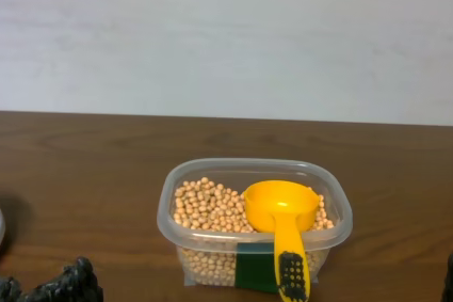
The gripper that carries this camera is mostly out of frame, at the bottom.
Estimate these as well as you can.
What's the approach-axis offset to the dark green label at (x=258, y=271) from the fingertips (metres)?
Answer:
Approx. 0.151 metres
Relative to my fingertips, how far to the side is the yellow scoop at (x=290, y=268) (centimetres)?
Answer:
1.6 centimetres to the right
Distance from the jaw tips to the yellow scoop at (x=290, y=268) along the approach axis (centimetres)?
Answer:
Approx. 10.4 centimetres
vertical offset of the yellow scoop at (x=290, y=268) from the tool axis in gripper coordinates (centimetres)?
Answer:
7.8 centimetres down
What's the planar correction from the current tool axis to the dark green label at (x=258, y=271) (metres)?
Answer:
0.005 metres to the left / 0.121 metres down
